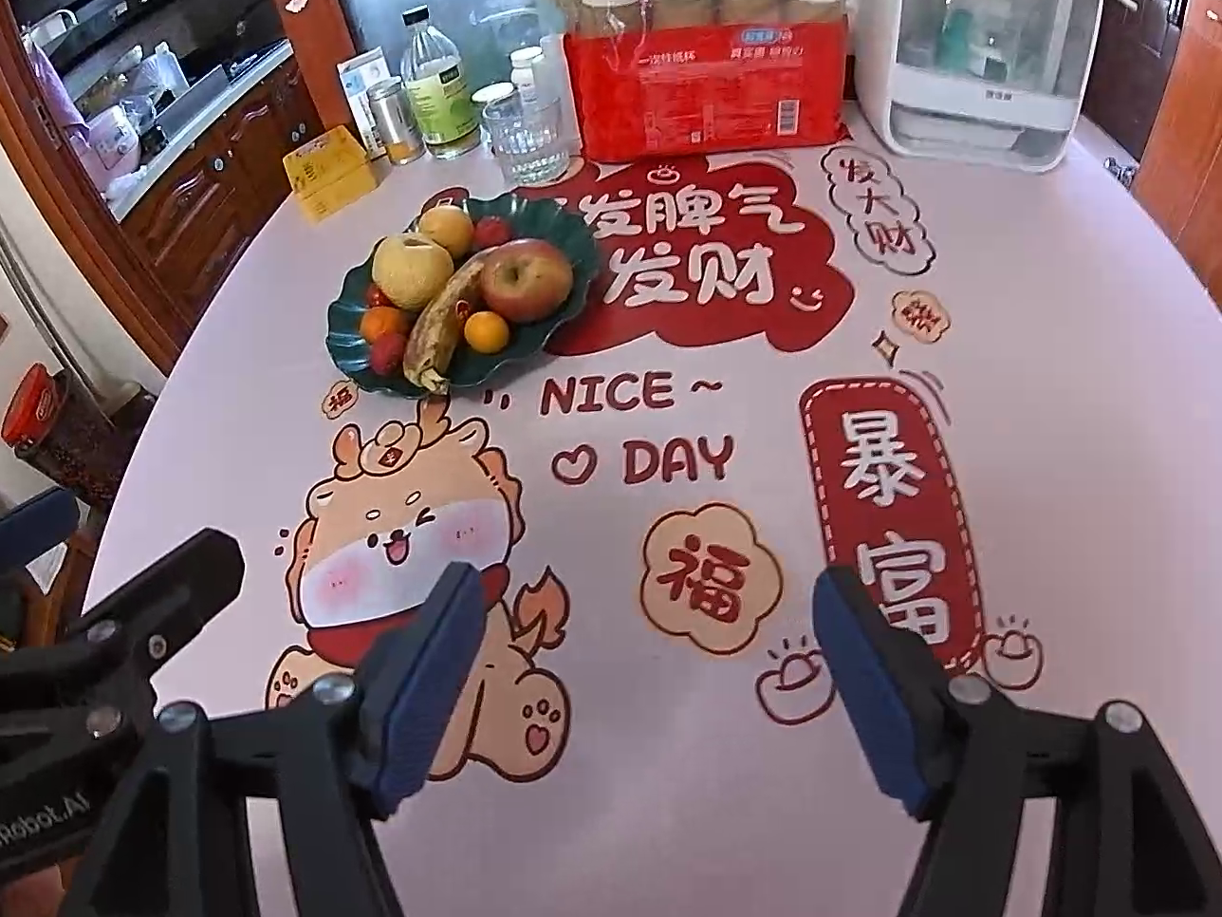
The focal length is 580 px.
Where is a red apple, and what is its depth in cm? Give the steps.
Position in the image: (528, 277)
Edge pixels: (501, 315), (551, 244)
Size in pixels = √((551 − 501)² + (315 − 244)²) = 87 px
True size ≈ 6.4 cm
Depth = focal length × true size ÷ size in pixels = 580 × 6.4 ÷ 87 = 42.7 cm
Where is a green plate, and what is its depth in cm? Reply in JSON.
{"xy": [533, 217], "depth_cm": 50.5}
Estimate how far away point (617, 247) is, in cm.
49.8
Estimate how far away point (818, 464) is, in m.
0.356
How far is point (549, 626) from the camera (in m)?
0.312
